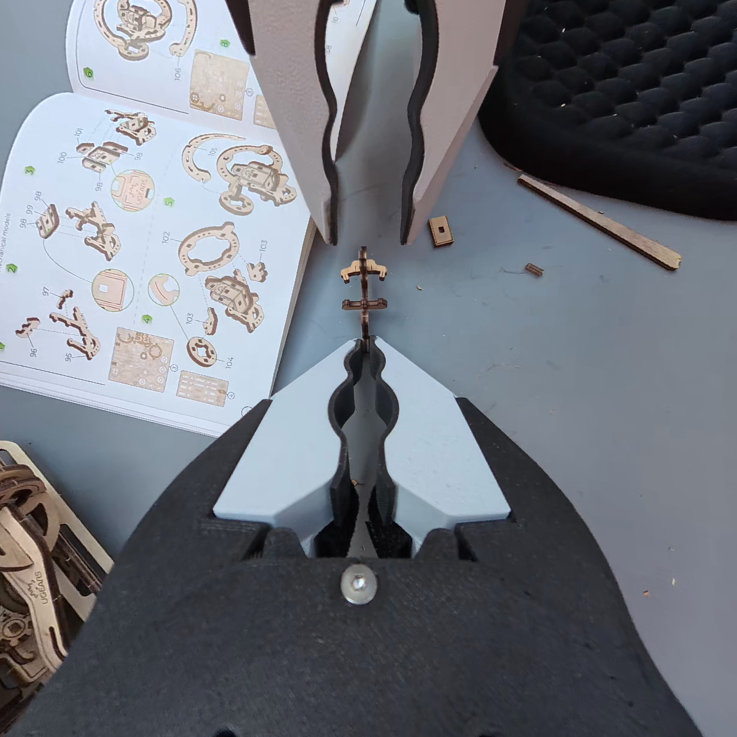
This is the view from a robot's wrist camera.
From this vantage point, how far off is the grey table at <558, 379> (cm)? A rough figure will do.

That's 16 centimeters.

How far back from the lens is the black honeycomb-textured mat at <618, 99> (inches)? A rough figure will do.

Estimated at 6 inches.

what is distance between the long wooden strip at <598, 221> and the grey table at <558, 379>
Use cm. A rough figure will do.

The distance is about 9 centimeters.

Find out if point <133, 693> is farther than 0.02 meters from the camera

yes

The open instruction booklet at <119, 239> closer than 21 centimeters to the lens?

yes

